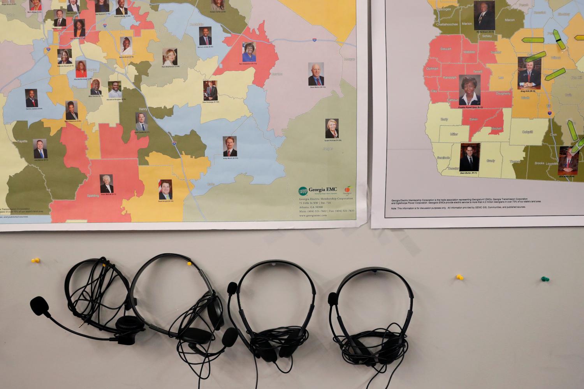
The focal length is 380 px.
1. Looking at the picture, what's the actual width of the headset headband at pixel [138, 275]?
~144mm.
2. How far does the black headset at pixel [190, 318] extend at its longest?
~211mm.
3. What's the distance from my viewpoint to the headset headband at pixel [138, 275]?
~708mm.
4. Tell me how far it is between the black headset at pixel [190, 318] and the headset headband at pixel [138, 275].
~123mm.
